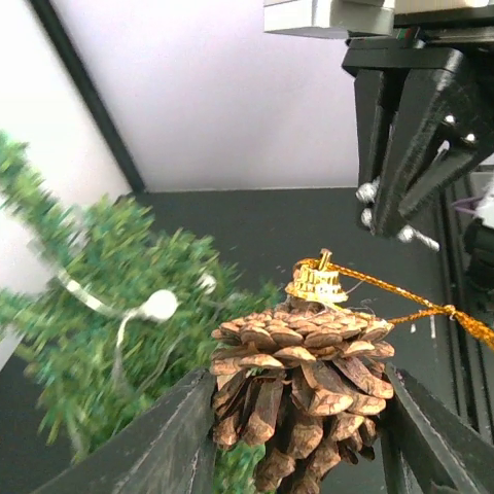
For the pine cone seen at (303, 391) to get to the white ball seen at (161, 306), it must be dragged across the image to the left.
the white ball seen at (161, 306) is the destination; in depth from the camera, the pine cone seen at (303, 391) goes farther
